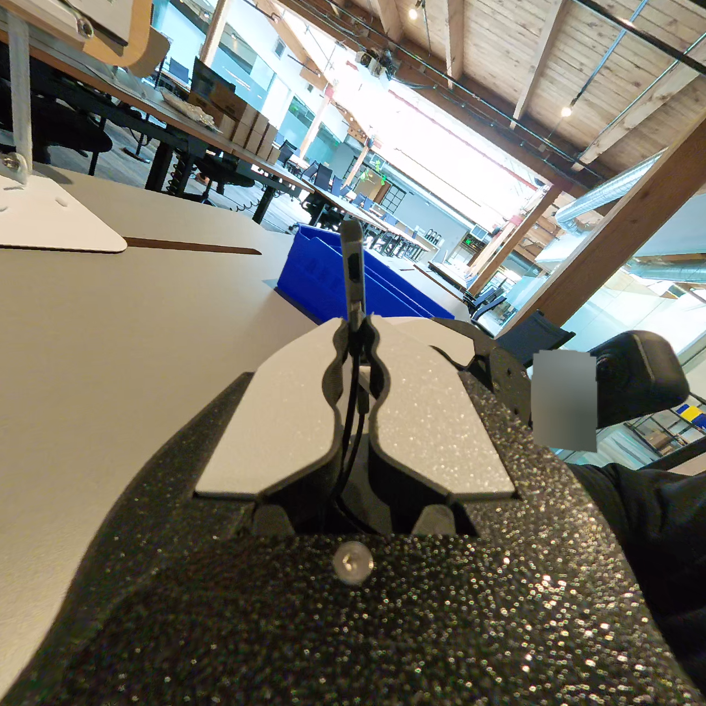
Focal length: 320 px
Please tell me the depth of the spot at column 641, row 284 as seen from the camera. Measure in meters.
4.02 meters
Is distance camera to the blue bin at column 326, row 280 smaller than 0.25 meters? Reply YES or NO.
NO
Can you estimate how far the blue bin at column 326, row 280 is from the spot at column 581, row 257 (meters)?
1.57 meters
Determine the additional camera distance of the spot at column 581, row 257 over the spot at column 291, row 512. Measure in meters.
1.43 meters
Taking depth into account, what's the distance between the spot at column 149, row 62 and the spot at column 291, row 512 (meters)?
2.17 meters
